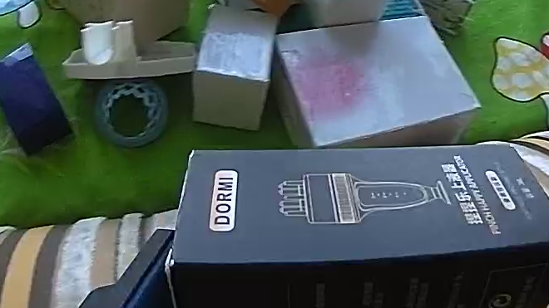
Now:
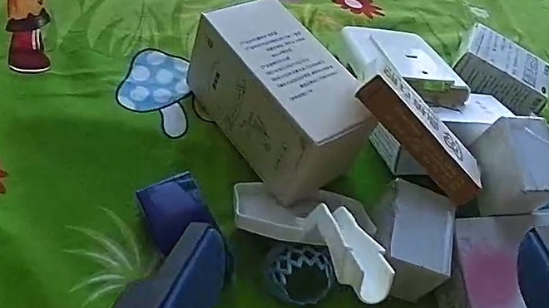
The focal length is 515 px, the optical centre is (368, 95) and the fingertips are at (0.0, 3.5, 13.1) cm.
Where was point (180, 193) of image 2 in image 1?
[20, 62]
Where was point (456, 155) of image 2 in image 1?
out of view
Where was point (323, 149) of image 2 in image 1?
out of view
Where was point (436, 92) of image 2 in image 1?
out of view
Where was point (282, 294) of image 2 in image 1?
[112, 133]
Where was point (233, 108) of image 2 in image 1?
out of view
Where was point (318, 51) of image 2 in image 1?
out of view
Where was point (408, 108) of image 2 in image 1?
out of view
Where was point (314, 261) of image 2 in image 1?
[131, 92]
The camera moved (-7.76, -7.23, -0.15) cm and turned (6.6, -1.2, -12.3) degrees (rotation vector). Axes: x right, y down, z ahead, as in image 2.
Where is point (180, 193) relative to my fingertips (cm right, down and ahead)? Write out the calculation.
Match in image 1: (20, 62)
Lens distortion: too large to triangulate
Estimated depth ≈ 21.6 cm
Right of the camera ≈ -8.4 cm
Down from the camera ≈ 4.4 cm
From the fingertips = (right, down, depth) - fingertips = (-8.4, 4.4, 21.6) - (0.0, 3.5, 13.1) = (-8.4, 0.9, 8.5) cm
If I closed now, would that point be between the fingertips? no
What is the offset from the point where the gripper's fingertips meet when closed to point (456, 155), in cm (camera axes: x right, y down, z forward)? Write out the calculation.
Match in image 1: out of view, so can't triangulate
Estimated depth ≈ 24.5 cm
Right of the camera = (x - centre x) · depth / focal length = (456 - 368) · 24.5 / 515 = 4.2 cm
Down from the camera = (y - centre y) · depth / focal length = (155 - 95) · 24.5 / 515 = 2.9 cm
From the fingertips = (right, down, depth) - fingertips = (4.2, 2.9, 24.5) - (0.0, 3.5, 13.1) = (4.2, -0.6, 11.4) cm
If I closed now, would that point be between the fingertips? no
